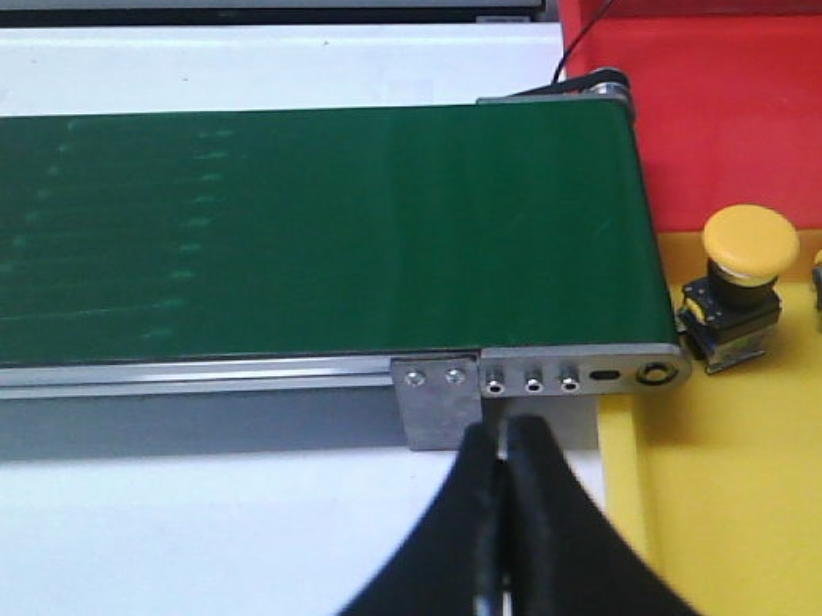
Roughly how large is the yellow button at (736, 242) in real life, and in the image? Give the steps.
Real span ≈ 3.7 cm
Endpoints: (703, 242), (798, 242)
Span in pixels = 798 − 703 = 95 px
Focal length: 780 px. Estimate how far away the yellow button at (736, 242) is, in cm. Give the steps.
Distance = focal length × real span / span in pixels = 780 × 3.7 / 95 = 30.4 cm
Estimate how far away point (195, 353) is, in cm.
29.4
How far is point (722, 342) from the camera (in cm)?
34.4
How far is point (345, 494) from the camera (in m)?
0.33
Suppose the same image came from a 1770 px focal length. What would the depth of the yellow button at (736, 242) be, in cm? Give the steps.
Distance = focal length × real span / span in pixels = 1770 × 3.7 / 95 = 68.9 cm
